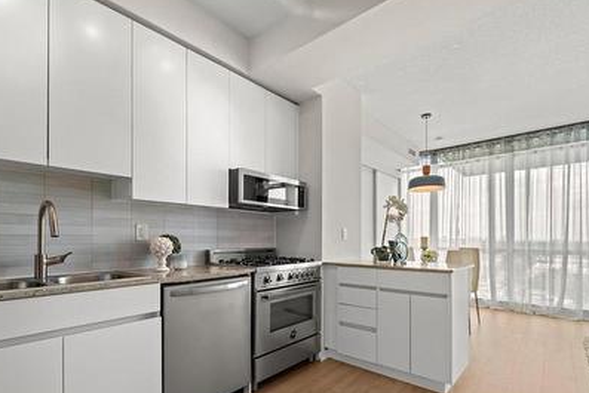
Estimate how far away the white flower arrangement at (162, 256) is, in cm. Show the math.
Opposite edges: (162, 235), (162, 271)
Real span ~ 23.2 cm
Span in the image = 271 - 235 = 36 px
Focal length ~ 330 px
Distance from the camera = focal length * real span / span in the image = 330 * 23.2 / 36 = 212.7 cm
